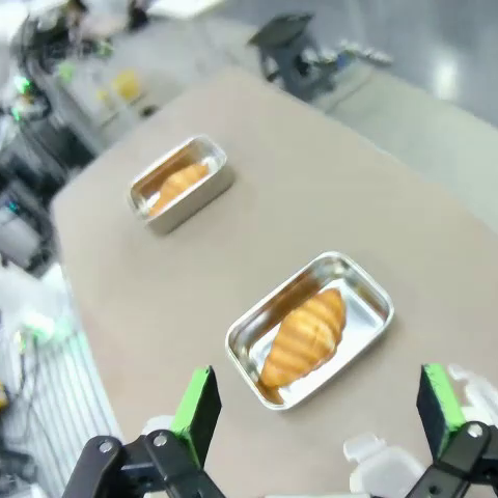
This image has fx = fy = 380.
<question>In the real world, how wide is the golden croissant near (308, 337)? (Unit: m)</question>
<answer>about 0.071 meters</answer>
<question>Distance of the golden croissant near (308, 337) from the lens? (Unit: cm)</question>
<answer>about 43.0 centimeters</answer>
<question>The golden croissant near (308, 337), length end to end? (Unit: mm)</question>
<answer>about 124 millimeters</answer>
